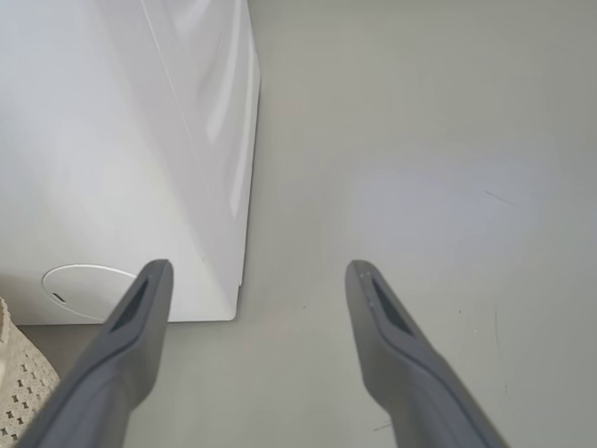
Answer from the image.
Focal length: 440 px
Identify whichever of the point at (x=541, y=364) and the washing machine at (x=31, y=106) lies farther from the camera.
The point at (x=541, y=364) sits farther back.
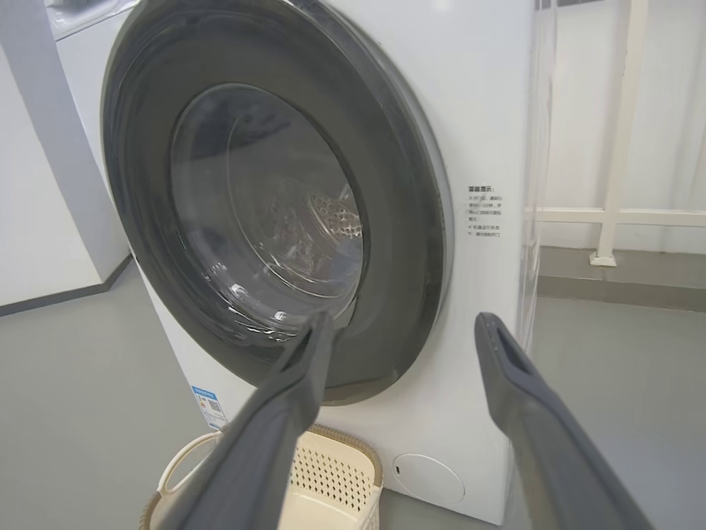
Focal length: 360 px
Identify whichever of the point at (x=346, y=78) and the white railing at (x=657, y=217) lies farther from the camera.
The white railing at (x=657, y=217) sits farther back.
